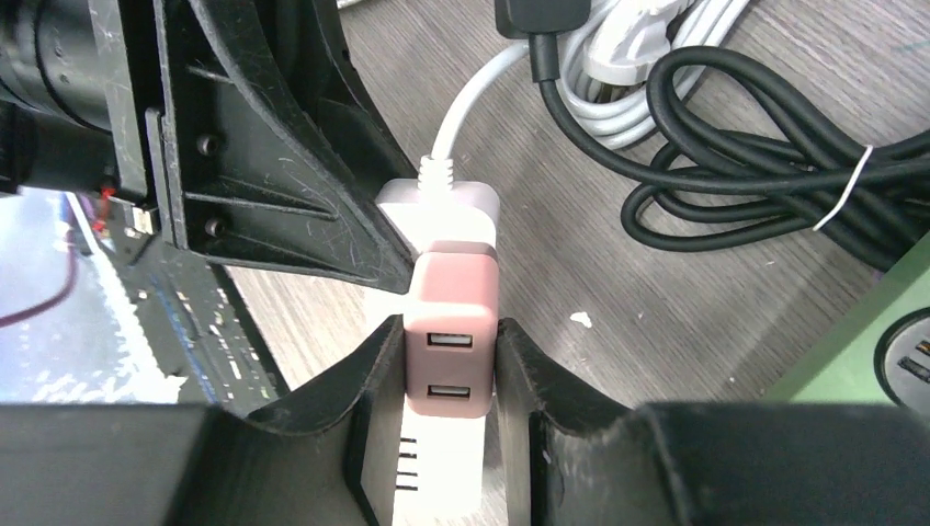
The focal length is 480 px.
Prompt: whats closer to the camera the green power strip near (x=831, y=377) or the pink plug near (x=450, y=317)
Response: The pink plug.

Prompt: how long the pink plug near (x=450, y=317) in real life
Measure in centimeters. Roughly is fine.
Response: 6cm.

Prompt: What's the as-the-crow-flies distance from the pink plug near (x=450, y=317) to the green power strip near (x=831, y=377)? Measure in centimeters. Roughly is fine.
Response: 12cm.

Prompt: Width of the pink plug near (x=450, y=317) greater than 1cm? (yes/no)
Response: Yes.

